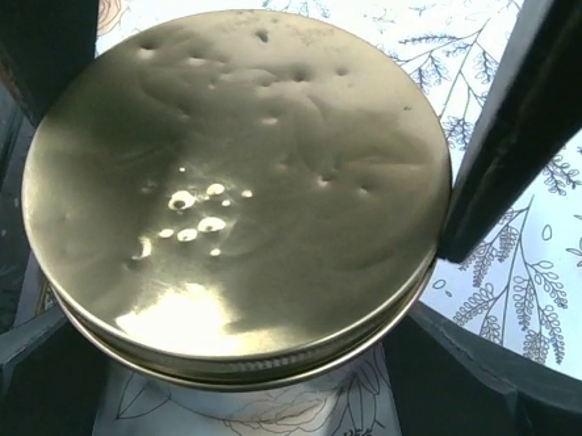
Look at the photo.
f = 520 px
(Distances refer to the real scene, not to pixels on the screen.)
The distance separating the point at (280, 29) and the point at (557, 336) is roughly 122 mm.
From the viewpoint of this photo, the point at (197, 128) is 100 mm away.
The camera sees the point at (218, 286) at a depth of 84 mm.
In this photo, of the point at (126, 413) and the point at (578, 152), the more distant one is the point at (578, 152).
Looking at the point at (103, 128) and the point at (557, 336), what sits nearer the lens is the point at (103, 128).
